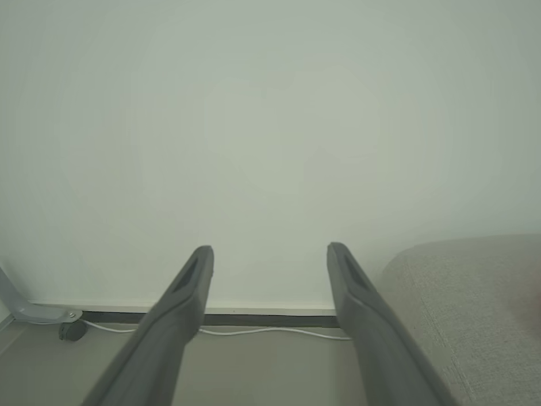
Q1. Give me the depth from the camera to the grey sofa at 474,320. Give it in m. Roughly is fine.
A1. About 0.28 metres from the camera.

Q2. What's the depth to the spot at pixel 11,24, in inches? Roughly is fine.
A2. It's roughly 19 inches from the lens.

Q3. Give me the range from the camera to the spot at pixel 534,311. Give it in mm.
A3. That's 264 millimetres.

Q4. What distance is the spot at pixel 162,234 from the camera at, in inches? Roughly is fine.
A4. The depth is 25 inches.

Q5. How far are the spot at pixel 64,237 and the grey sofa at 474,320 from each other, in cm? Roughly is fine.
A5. Estimated: 82 centimetres.

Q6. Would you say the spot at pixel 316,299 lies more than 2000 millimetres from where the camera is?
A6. no

